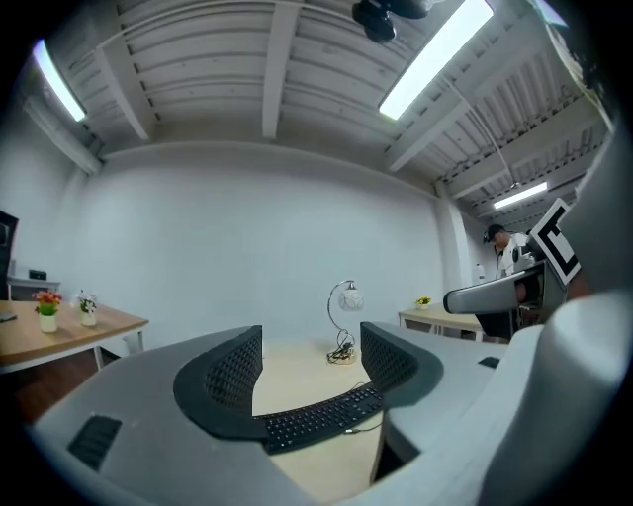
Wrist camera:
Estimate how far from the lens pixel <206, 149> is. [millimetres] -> Roughly 1314 mm.
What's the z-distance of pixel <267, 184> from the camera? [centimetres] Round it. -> Pixel <267, 184> sits about 147 cm away.
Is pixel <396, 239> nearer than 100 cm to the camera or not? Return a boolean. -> false
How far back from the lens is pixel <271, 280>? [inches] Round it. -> Looks like 52 in.
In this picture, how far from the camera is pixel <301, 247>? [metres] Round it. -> 1.46 m from the camera.
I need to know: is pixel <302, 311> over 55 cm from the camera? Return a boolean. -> true
